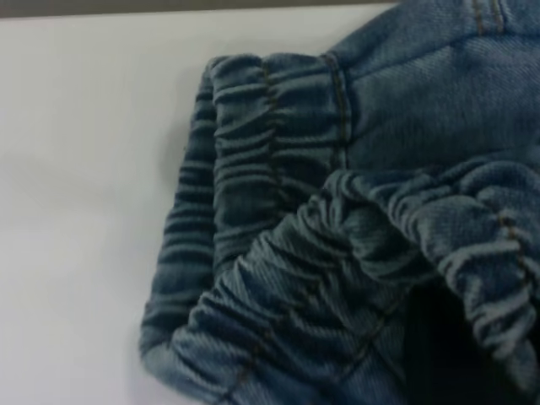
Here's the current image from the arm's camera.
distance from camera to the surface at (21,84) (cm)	18
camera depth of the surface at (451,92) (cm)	18
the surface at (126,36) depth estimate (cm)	18
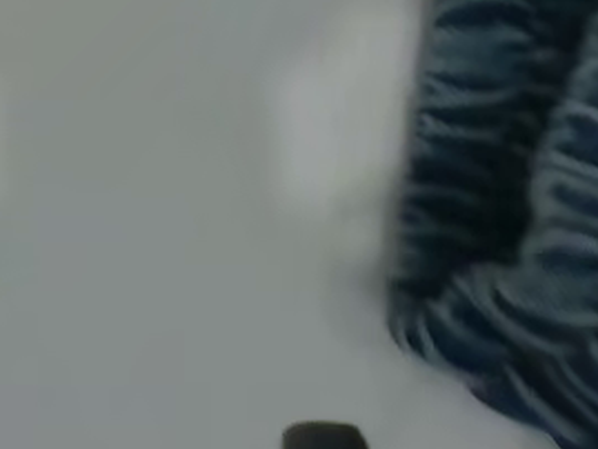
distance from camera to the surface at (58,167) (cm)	24
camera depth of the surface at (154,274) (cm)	25
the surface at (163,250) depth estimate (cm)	25
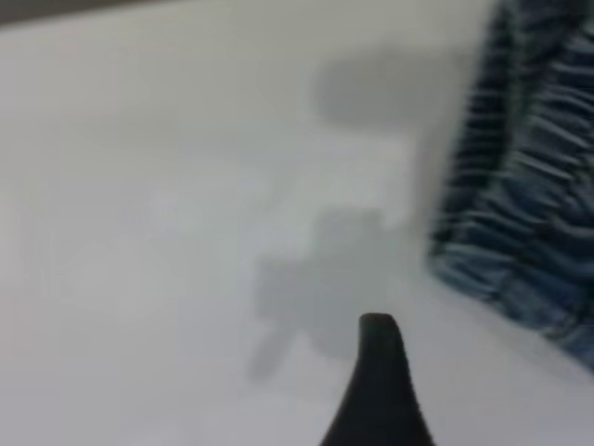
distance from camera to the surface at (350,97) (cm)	21
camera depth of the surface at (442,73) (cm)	21
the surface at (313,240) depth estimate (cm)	22
